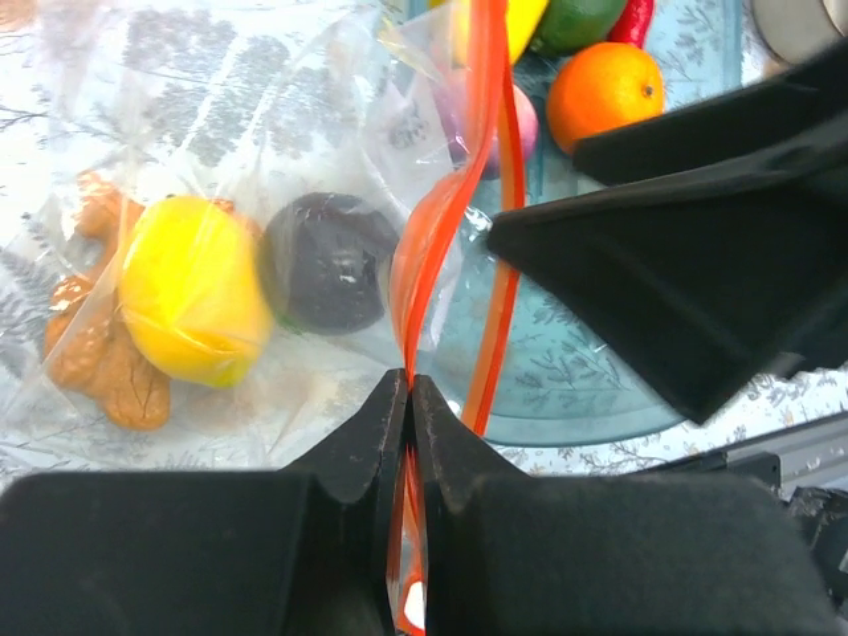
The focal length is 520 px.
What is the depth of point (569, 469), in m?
0.41
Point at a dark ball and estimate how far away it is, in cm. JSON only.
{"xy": [325, 263], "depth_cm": 25.2}
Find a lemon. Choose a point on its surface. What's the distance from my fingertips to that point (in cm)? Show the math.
Where the fingertips would meet: at (408, 385), depth: about 14.9 cm
Lemon: at (192, 292), depth: about 22.5 cm
Forward = object depth - fingertip depth = 22.5 - 14.9 = 7.6 cm
Right of the fingertips: about -9.5 cm
Down from the fingertips: about -3.1 cm
Distance = sqrt(forward^2 + right^2 + down^2) = sqrt(7.6^2 + (-9.5)^2 + (-3.1)^2) = 12.6 cm
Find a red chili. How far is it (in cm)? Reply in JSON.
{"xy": [636, 20], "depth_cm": 37.1}
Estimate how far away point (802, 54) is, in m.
0.47
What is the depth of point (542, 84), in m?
0.39
